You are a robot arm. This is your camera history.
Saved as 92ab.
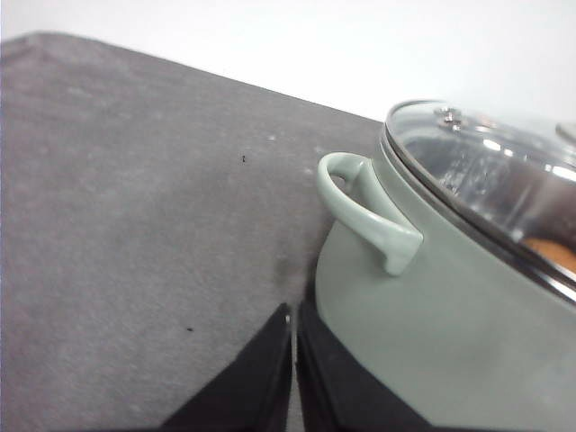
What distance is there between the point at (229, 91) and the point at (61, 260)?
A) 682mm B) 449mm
B) 449mm

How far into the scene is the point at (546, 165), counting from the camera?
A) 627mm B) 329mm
B) 329mm

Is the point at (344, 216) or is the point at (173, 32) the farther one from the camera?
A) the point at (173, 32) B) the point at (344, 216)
A) the point at (173, 32)

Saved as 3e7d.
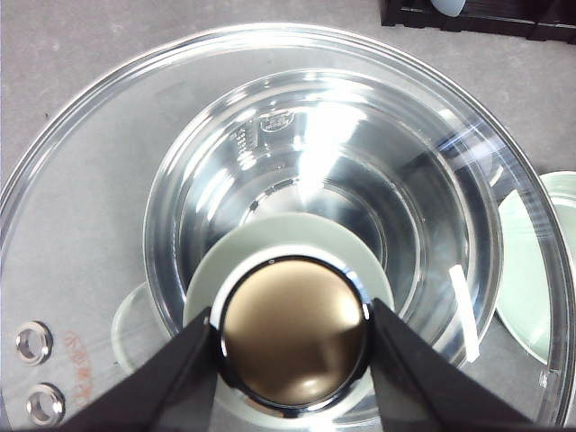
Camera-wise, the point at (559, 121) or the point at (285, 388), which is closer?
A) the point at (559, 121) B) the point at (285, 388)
B) the point at (285, 388)

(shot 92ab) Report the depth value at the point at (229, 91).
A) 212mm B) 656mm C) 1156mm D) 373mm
B) 656mm

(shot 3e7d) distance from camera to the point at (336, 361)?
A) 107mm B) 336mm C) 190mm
A) 107mm

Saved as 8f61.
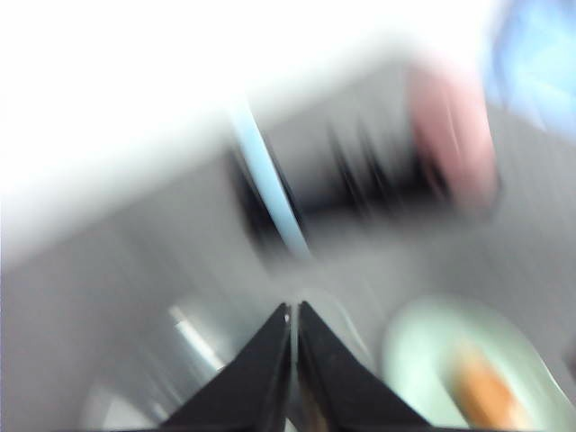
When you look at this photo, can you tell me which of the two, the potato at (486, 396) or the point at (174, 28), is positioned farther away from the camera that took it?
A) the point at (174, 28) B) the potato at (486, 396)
A) the point at (174, 28)

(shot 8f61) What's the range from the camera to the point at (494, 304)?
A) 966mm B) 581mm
B) 581mm

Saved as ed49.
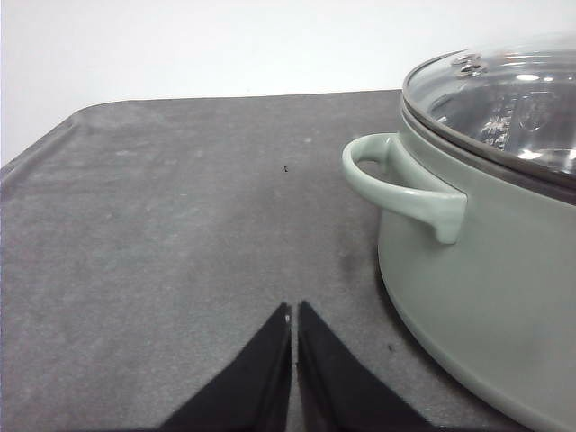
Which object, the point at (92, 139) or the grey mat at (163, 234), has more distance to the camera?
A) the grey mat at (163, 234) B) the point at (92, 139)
B) the point at (92, 139)

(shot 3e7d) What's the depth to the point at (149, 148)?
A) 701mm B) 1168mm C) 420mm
C) 420mm

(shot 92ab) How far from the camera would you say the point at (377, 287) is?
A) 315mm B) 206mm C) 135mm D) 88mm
B) 206mm

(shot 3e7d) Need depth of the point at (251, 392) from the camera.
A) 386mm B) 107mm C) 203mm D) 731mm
B) 107mm

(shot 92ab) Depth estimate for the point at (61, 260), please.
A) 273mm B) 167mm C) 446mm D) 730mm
A) 273mm

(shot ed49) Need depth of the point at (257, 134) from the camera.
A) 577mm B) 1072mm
A) 577mm

